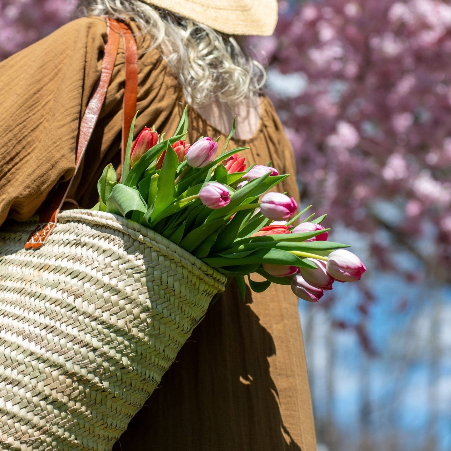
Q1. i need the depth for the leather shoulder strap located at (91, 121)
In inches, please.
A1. About 47.7 inches.

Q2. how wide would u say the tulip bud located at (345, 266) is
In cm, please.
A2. Just about 4.2 centimeters.

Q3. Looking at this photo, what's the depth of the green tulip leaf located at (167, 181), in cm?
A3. Maybe 106.3 centimeters.

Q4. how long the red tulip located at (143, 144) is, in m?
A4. Estimated 0.060 meters.

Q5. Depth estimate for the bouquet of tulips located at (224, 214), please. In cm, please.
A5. About 107.2 centimeters.

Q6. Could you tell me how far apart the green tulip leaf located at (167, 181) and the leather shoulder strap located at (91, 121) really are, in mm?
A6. The distance is about 222 millimeters.

